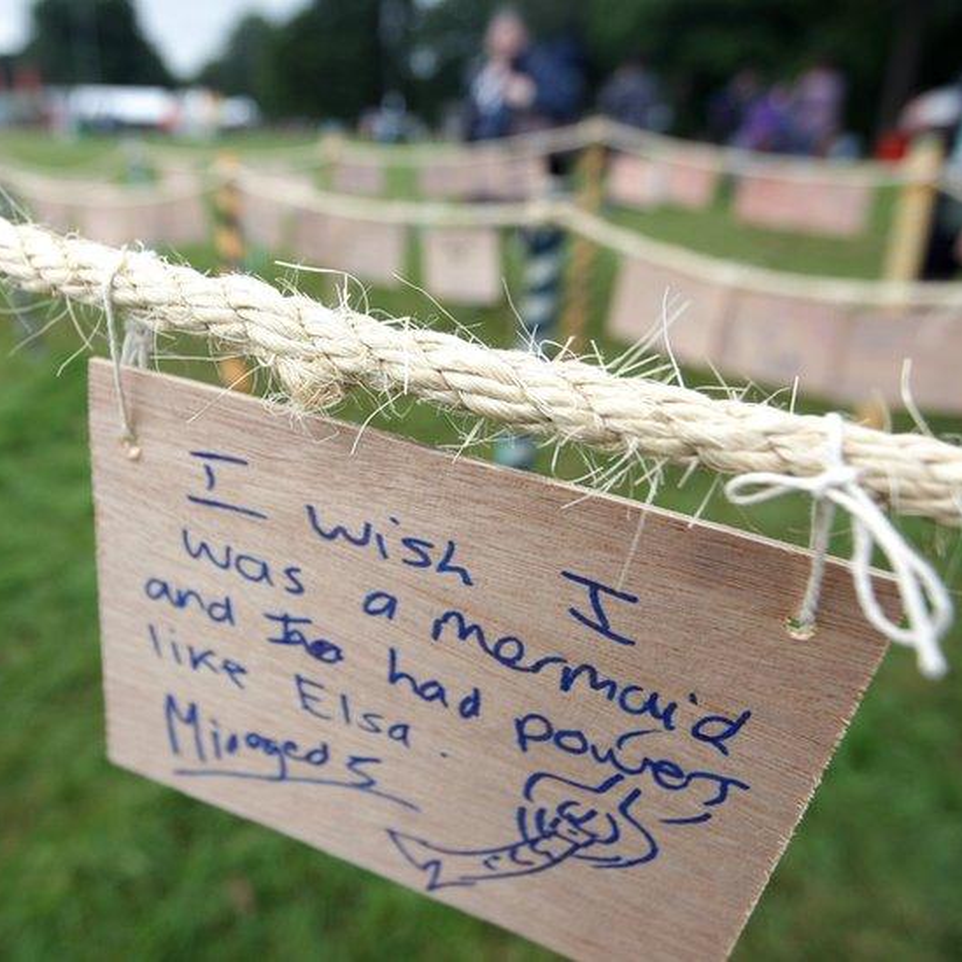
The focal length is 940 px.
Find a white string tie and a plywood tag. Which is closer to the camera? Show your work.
White string tie: pixel (868, 535), depth ~ 22.8 cm
Plywood tag: pixel (924, 354), depth ~ 102.1 cm
Depths: 22.8 < 102.1
Answer: white string tie
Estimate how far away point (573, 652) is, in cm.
27.8
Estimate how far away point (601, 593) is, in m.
0.267
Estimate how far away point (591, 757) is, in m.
0.290
